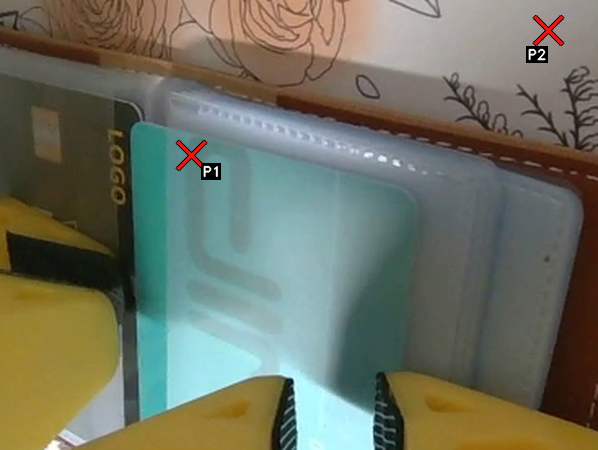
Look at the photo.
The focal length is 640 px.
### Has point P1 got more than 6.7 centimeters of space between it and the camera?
yep

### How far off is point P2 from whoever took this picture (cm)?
7.8

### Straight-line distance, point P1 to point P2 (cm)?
5.8

